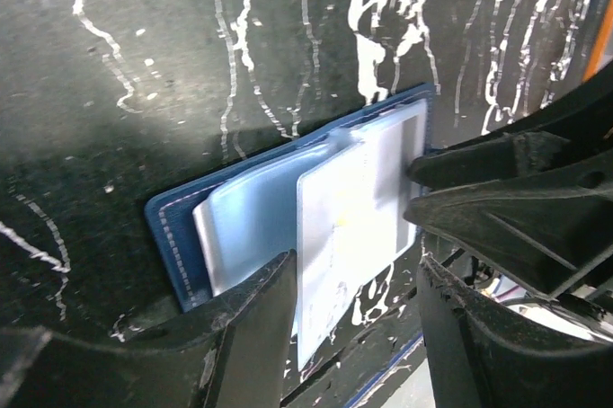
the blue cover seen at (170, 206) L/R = Left.
